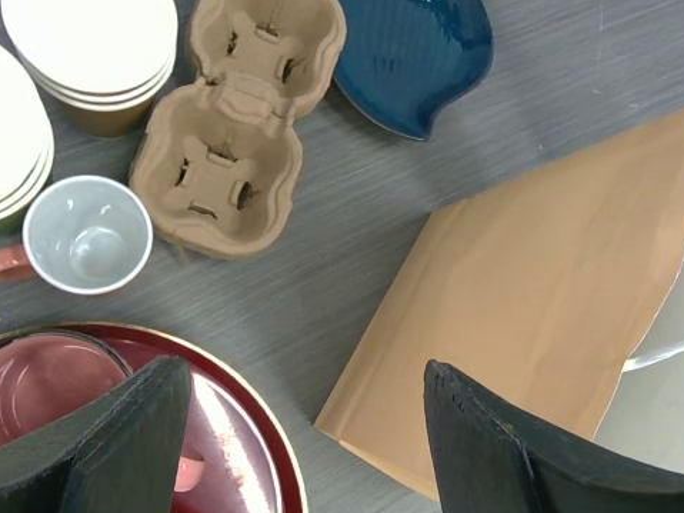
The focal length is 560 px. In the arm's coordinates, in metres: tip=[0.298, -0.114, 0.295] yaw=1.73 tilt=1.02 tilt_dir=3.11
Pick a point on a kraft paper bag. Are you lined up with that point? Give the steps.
Kraft paper bag: at (533, 285)
Where the gripper would land if lowered straight down: (195, 366)
Error right in the image ≈ 0.143 m
Error up in the image ≈ 0.039 m
Image right, in the arm's axes = (cos(yaw), sin(yaw)) = (cos(1.73), sin(1.73)) = (-0.159, 0.987)
Image up, in the arm's axes = (-sin(yaw), cos(yaw)) = (-0.987, -0.159)
Move = error right * image right + error up * image up = 0.143 * (-0.159, 0.987) + 0.039 * (-0.987, -0.159) = (-0.061, 0.135) m
Goal = tip + move = (0.298, -0.114) + (-0.061, 0.135) = (0.237, 0.021) m
Length of the move = sqrt((-0.061)^2 + 0.135^2) = 0.148 m
Lined up (within 0.02 m)? 0.148 >= 0.02, so no
